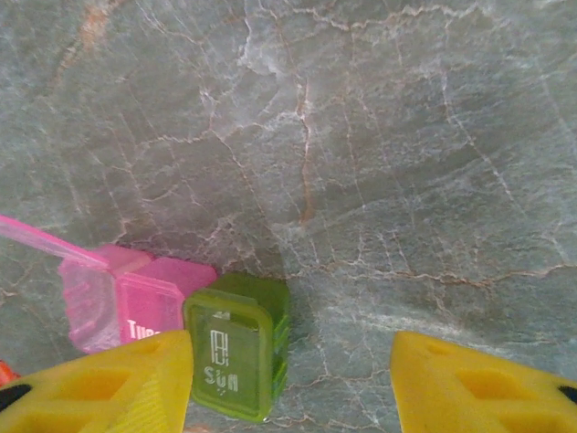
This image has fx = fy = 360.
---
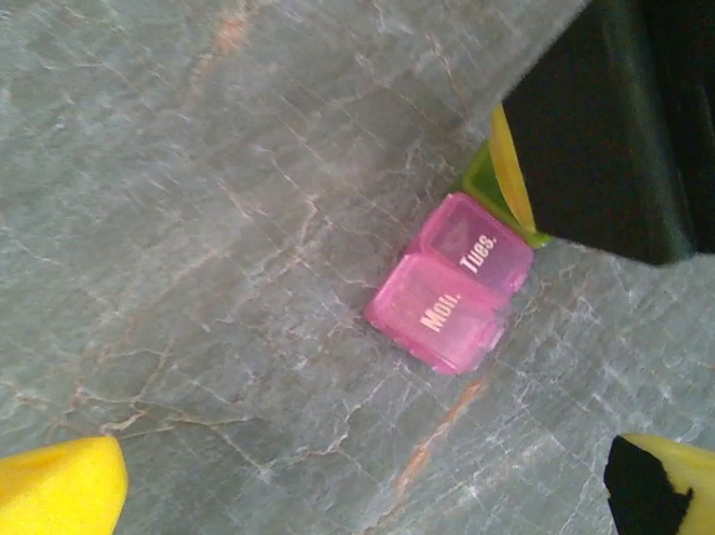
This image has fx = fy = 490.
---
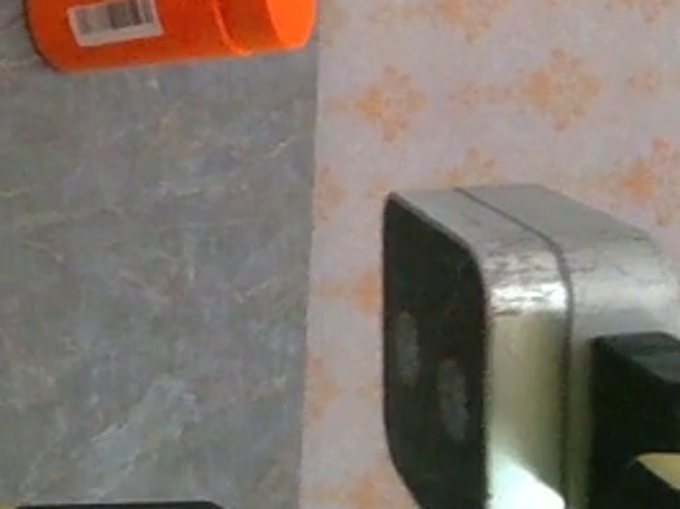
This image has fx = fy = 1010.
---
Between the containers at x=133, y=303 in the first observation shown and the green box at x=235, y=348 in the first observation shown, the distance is 3.9 centimetres.
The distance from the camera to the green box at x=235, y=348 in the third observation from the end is 10.5 centimetres.
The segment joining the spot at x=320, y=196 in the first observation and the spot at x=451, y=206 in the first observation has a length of 3.7 centimetres.
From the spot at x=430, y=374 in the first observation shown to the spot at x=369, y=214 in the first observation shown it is 4.7 centimetres.
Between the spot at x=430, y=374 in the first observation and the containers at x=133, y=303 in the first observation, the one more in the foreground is the spot at x=430, y=374 in the first observation.
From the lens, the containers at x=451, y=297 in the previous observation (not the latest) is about 17.0 centimetres away.
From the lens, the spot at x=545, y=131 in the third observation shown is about 71.7 centimetres away.
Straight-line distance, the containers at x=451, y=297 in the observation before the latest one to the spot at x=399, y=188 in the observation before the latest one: 5.2 centimetres.
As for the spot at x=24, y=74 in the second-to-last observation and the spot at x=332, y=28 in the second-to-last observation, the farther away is the spot at x=332, y=28 in the second-to-last observation.
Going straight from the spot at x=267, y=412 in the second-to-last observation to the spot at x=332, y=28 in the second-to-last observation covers 15.2 centimetres.
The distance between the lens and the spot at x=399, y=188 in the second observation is 19.7 centimetres.
